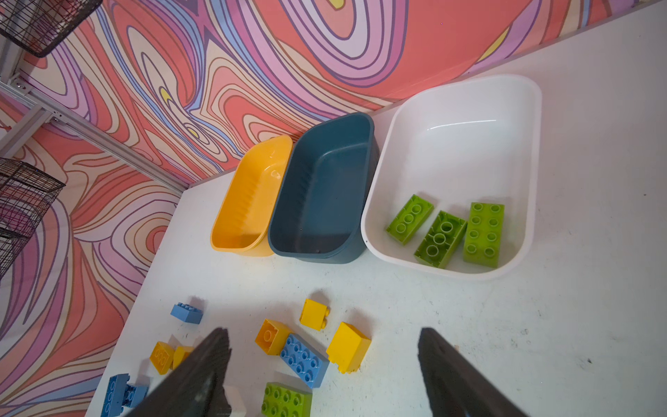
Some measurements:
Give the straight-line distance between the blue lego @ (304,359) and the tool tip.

Approx. 0.250 meters

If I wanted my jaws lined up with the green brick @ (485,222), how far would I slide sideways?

0.187 meters to the right

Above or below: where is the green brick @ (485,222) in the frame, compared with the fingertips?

Above

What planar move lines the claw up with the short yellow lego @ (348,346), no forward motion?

0.035 meters to the right and 0.169 meters down

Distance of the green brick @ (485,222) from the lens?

Approx. 0.260 meters

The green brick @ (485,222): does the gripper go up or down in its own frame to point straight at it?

Down

